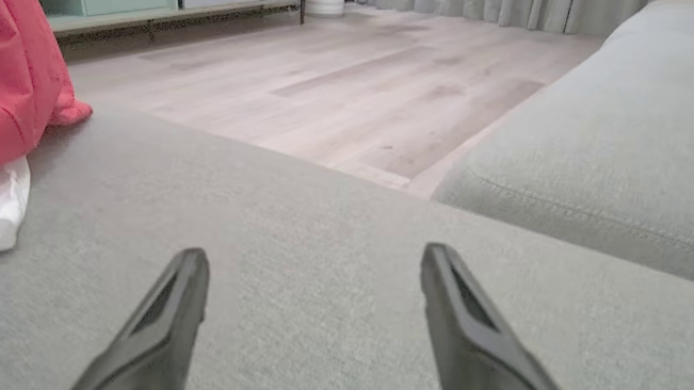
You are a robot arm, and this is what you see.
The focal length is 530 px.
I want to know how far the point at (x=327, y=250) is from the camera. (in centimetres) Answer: Approximately 28.3 cm.
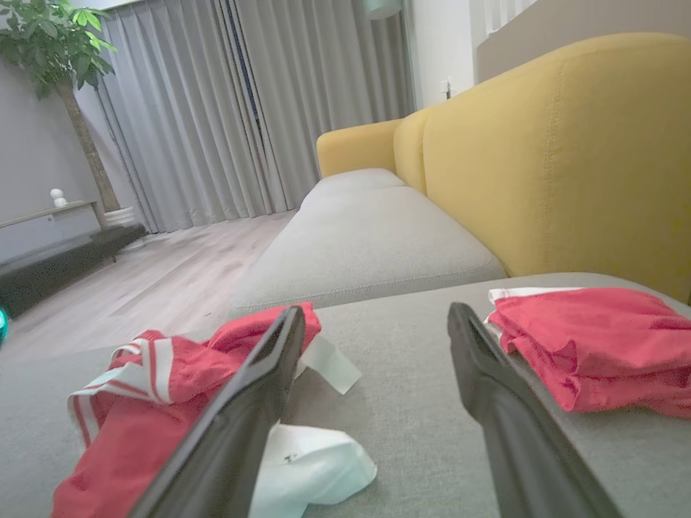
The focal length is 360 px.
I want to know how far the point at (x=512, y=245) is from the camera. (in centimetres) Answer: Approximately 66.2 cm.
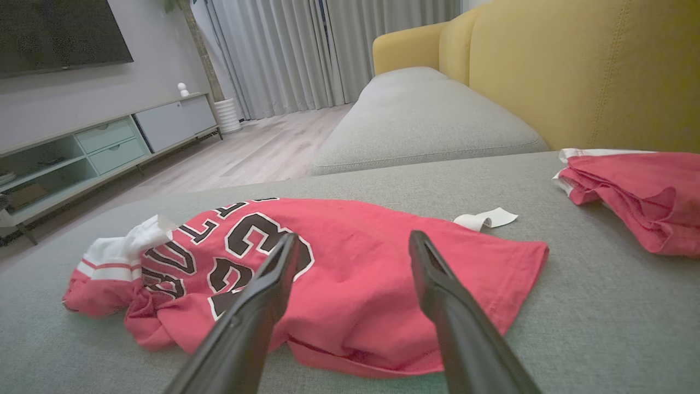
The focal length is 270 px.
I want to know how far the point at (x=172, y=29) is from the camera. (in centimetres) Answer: Approximately 280.0 cm.
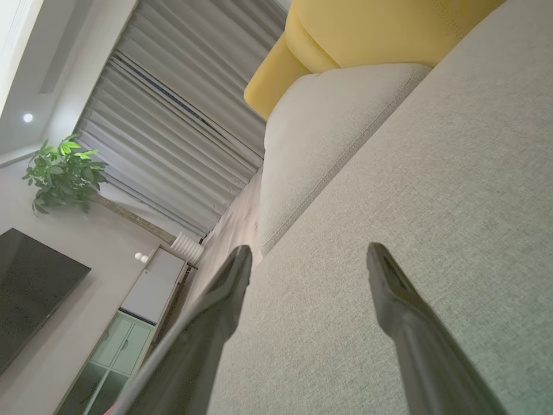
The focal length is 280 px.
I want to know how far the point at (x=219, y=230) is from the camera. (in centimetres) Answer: Approximately 365.3 cm.
